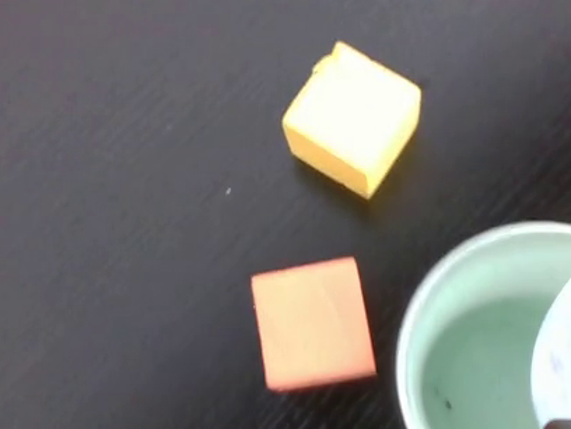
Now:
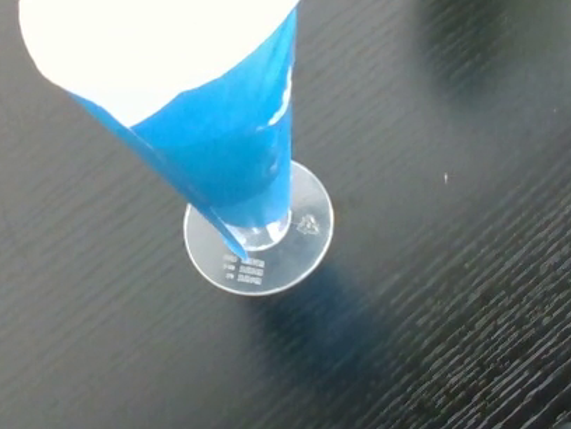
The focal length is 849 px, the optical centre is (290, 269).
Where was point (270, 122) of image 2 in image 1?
out of view
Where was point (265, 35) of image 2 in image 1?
out of view
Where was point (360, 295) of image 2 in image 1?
out of view
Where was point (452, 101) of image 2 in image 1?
out of view
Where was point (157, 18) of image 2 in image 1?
out of view
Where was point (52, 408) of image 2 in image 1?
out of view
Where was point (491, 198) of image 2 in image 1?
out of view
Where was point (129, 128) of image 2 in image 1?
out of view
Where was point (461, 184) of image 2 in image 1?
out of view
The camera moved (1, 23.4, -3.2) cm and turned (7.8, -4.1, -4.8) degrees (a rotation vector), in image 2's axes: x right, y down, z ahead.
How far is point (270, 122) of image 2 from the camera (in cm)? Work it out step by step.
Match in image 1: out of view, so can't triangulate
Depth by eye ≈ 21.0 cm
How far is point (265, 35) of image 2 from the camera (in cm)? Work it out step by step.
Match in image 1: out of view, so can't triangulate
Depth by eye ≈ 17.6 cm
